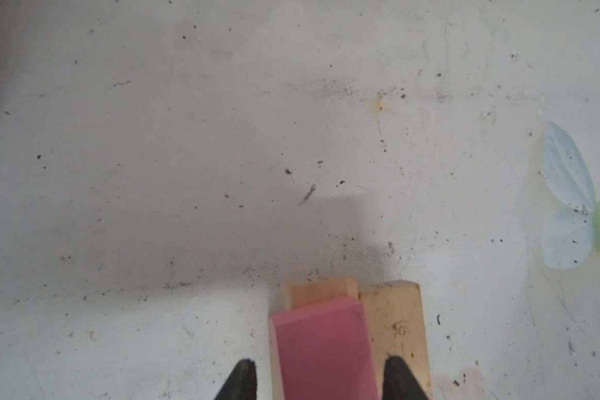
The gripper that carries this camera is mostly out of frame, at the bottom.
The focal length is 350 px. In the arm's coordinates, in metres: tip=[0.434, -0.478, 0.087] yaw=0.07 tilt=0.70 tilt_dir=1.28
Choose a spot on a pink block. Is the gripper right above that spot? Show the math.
Pink block: pixel (322, 332)
Spot straight below the gripper: (310, 372)
Gap right in the picture ≈ 0.003 m
Gap up in the picture ≈ 0.010 m
Picture right, in the arm's axes = (cos(yaw), sin(yaw)) = (cos(0.07), sin(0.07)) = (0.998, 0.070)
Picture up, in the arm's axes = (-sin(yaw), cos(yaw)) = (-0.070, 0.998)
Move = gap right × picture right + gap up × picture up = 0.003 × (0.998, 0.070) + 0.010 × (-0.070, 0.998) = (0.002, 0.010) m
Goal = tip + move = (0.434, -0.478) + (0.002, 0.010) = (0.436, -0.468) m
Distance to move = √(0.002² + 0.010²) = 0.010 m
Lined up (within 0.02 m)? 0.010 < 0.02, so yes
